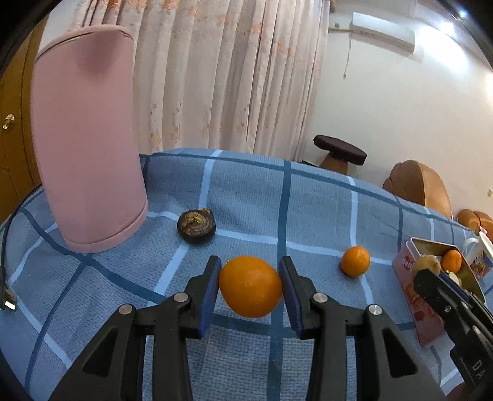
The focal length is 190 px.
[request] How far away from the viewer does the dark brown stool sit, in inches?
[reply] Along the camera's viewing axis, the dark brown stool is 67 in out.
